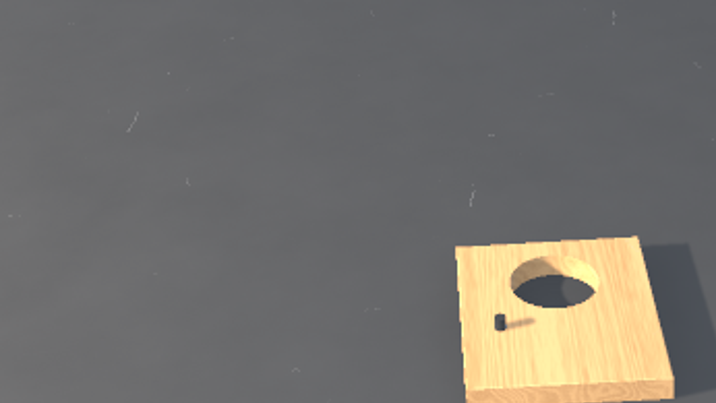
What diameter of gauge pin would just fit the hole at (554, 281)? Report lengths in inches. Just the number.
1.6
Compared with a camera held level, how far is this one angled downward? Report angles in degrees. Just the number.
33
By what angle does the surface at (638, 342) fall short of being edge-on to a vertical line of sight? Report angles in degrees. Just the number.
90
